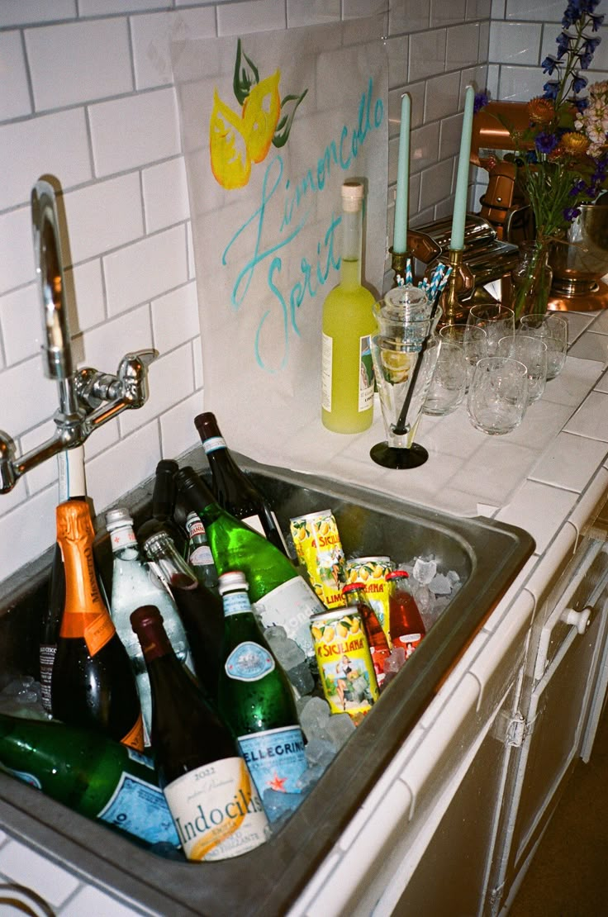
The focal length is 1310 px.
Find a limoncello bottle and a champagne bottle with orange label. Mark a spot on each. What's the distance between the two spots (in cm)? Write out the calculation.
Limoncello bottle: pixel (349, 332), depth ≈ 167.5 cm
Champagne bottle with orange label: pixel (90, 643), depth ≈ 136.0 cm
Gap across the image ≈ 45.0 cm
Depth gap = 167.5 - 136.0 = 31.5 cm
Distance = sqrt(gap across the image^2 + depth gap^2) = sqrt(45.0^2 + 31.5^2) = 54.9 cm
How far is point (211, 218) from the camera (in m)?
1.537
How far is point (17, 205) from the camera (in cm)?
130.4
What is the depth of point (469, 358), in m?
1.836
